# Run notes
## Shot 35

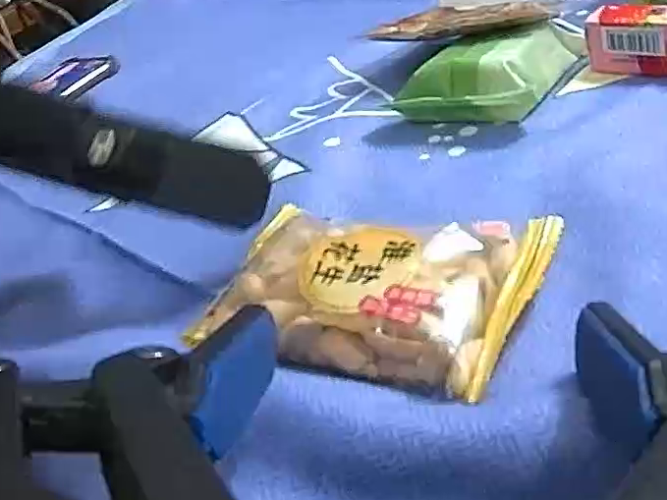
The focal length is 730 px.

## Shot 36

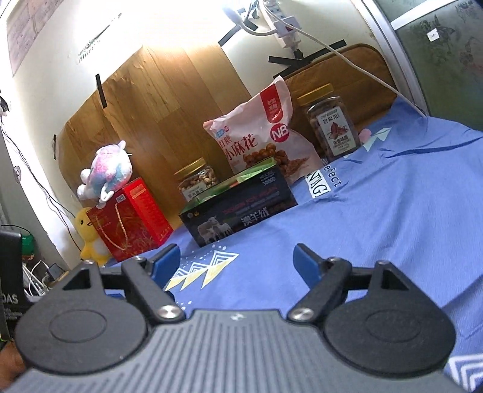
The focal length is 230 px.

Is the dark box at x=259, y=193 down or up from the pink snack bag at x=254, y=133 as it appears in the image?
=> down
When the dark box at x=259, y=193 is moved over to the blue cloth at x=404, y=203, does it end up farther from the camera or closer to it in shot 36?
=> closer
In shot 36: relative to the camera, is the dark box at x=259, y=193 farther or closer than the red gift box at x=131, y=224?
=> closer
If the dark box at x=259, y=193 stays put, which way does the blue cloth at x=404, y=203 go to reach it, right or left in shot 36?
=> left
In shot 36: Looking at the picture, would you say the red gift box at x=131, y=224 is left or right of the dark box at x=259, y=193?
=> left
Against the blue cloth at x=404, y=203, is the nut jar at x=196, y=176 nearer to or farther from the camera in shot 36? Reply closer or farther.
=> farther
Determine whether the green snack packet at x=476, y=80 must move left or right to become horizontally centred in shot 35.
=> left
